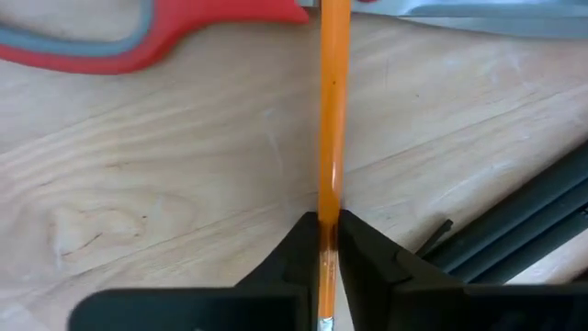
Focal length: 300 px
depth from camera for the orange pencil at [332, 137] 8.6 centimeters
Camera-to-red-handled scissors at [138, 37] range? 7.4 centimeters
how far away is point [58, 61] from the camera in this shot 7.3 centimeters
Given point [16, 172] and point [443, 232], return the one farther from the camera. point [443, 232]
What's the range from the camera to point [350, 141]? 9.1 centimeters
Range to point [508, 85]? 8.9 centimeters
Along the viewing direction, how far away is point [47, 274]? 10.0 centimeters
Please tell me the depth of point [102, 157] as seen from the camera. 8.6 centimeters
